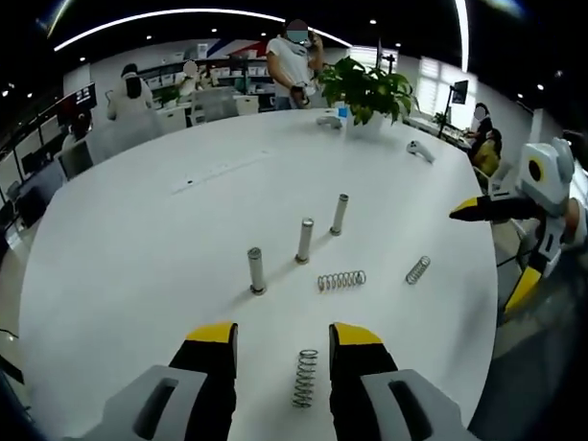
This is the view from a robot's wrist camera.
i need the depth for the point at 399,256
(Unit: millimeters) 247 millimeters.
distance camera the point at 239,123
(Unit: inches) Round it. 33 inches.
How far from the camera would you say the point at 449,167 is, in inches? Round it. 26 inches.
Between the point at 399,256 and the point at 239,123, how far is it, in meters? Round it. 0.87 meters.
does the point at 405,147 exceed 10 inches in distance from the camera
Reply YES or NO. YES.
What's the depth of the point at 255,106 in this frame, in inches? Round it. 112 inches.
